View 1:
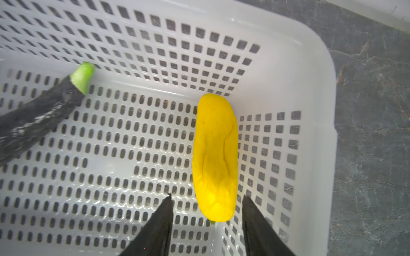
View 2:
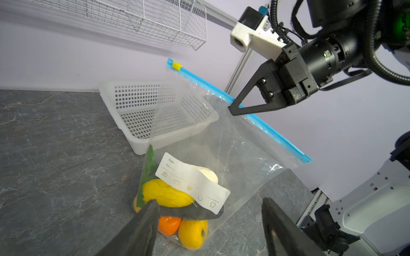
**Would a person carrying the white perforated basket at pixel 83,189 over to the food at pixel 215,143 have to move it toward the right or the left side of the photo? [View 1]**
Right

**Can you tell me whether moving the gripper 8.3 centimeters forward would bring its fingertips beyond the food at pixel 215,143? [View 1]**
Yes

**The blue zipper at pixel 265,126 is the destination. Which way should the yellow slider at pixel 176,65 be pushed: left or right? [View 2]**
Right

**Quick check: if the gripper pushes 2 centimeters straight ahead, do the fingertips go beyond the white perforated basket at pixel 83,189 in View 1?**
No

